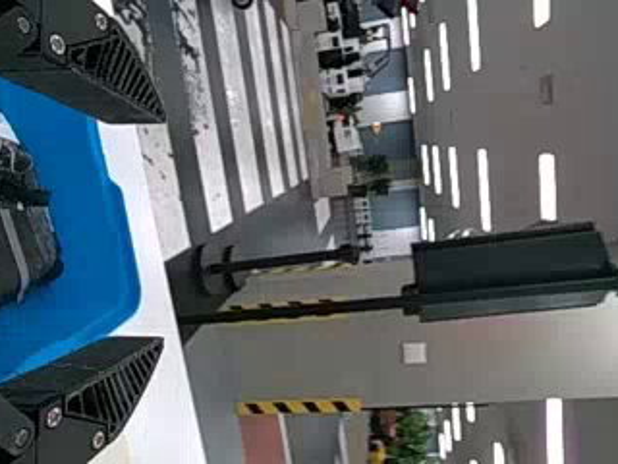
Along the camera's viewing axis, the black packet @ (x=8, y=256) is 0.3 m out.
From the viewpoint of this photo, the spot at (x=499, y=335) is 2.4 m away.
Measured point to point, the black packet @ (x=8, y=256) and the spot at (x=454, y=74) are 8.3 m apart.
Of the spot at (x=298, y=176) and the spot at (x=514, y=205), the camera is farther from the spot at (x=298, y=176).
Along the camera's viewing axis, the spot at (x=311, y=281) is 2.9 m out.
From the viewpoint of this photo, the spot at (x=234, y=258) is 3.0 m away.
